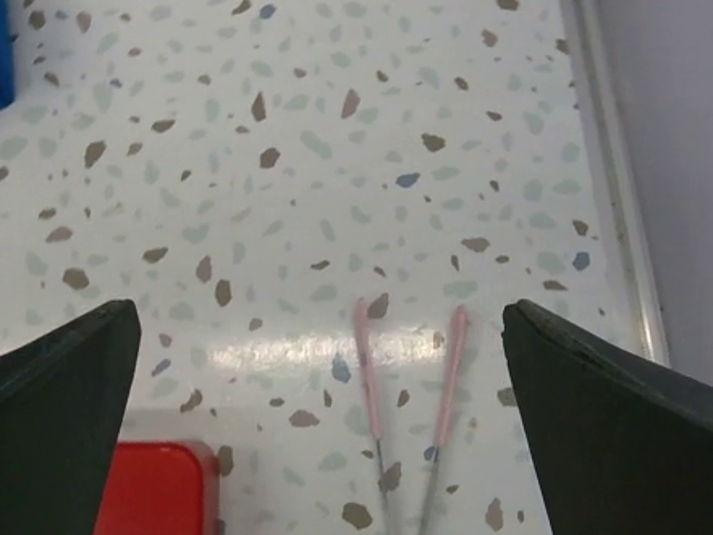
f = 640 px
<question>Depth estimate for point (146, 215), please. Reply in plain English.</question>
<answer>Relative to the camera, point (146, 215) sits at a depth of 0.484 metres.</answer>
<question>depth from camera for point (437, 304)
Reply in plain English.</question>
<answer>Looking through the camera, point (437, 304) is about 0.480 metres away.</answer>
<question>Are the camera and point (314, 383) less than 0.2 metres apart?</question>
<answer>Nope.</answer>
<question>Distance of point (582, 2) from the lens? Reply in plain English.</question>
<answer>The scene depth at point (582, 2) is 0.563 metres.</answer>
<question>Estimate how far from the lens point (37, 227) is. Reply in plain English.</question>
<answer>The depth of point (37, 227) is 0.477 metres.</answer>
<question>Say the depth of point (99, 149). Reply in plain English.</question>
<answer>The estimated depth of point (99, 149) from the camera is 0.494 metres.</answer>
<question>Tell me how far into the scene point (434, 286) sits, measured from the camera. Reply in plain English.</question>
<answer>In this image, the depth of point (434, 286) is roughly 0.483 metres.</answer>
